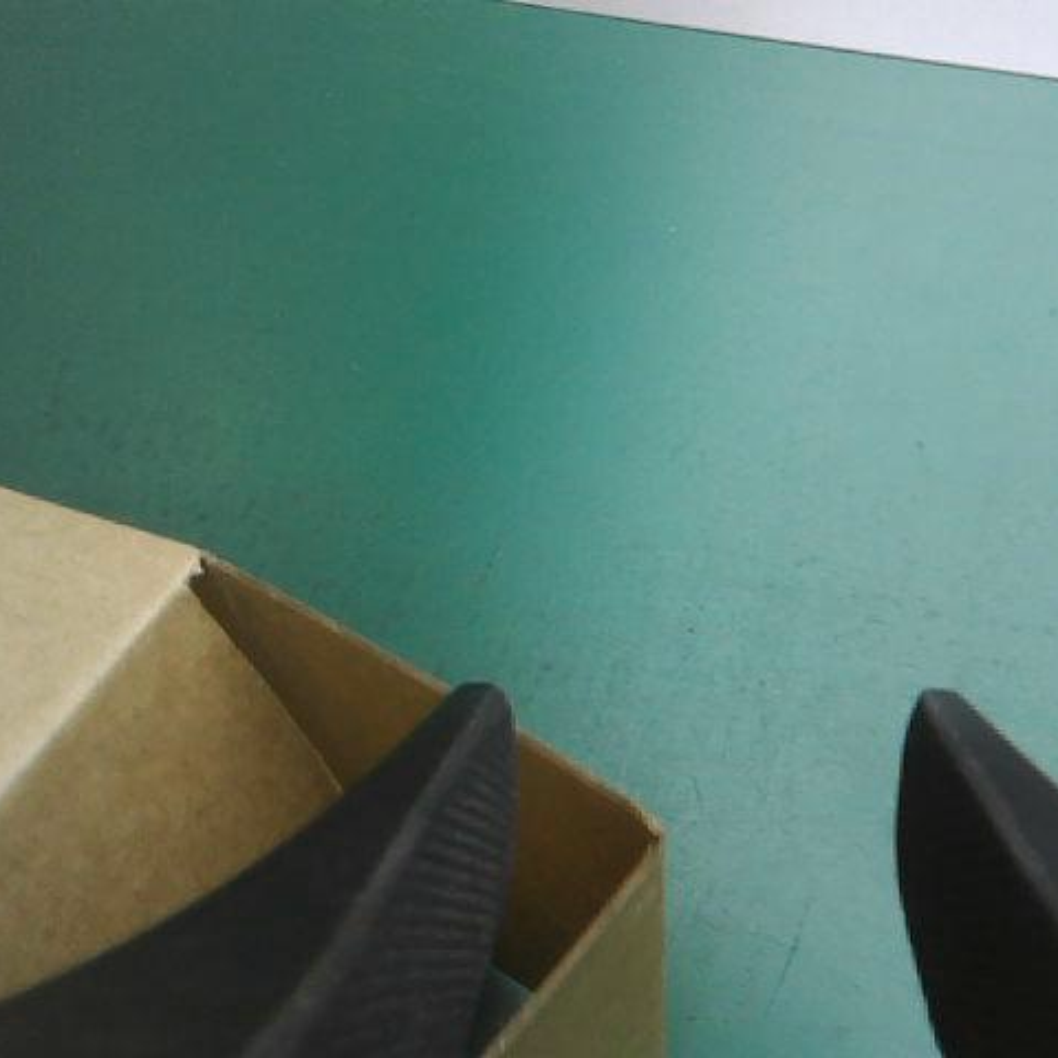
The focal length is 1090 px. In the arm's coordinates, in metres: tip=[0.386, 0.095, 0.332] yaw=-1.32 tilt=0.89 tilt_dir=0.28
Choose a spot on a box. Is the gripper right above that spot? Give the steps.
Box: at (179, 710)
Spot straight below the gripper: (715, 985)
Offset right in the image ≈ -0.106 m
Offset up in the image ≈ 0.034 m
Image right, in the arm's axes = (cos(yaw), sin(yaw)) = (cos(-1.32), sin(-1.32)) = (0.248, -0.969)
Image up, in the arm's axes = (-sin(yaw), cos(yaw)) = (0.969, 0.248)
Move = offset right × image right + offset up × image up = -0.106 × (0.248, -0.969) + 0.034 × (0.969, 0.248) = (0.007, 0.111) m
Target = tip + move = (0.386, 0.095) + (0.007, 0.111) = (0.393, 0.206) m
Distance to move = √(0.007² + 0.111²) = 0.111 m
Lined up (within 0.02 m)? 0.111 ≥ 0.02, so no
